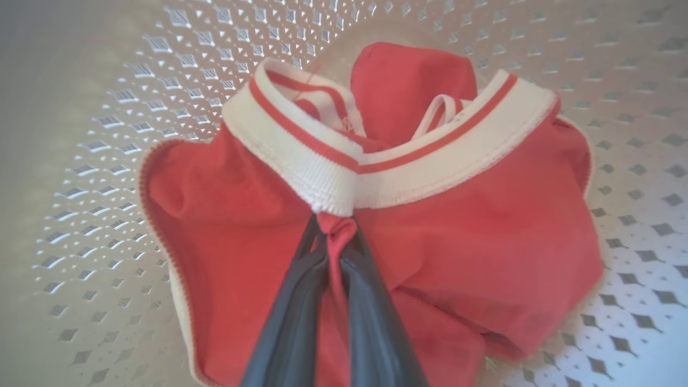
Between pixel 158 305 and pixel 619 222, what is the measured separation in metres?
0.267

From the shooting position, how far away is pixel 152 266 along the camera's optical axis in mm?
173

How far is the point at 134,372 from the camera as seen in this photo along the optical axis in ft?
0.483

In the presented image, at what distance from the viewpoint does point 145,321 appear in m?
0.166

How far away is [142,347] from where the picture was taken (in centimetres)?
15.7

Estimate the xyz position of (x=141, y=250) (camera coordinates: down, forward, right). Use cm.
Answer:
(4.0, 16.2, -12.5)

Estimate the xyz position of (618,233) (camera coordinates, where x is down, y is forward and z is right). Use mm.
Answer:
(21, 113, 126)

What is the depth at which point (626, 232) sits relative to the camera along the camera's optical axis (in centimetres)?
11.3

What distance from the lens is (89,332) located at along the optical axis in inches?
5.40

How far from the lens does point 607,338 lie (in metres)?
0.105

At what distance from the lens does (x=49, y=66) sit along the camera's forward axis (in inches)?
8.42

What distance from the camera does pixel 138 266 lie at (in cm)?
16.4

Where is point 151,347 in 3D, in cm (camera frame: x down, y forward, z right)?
(10.3, 16.2, -12.1)
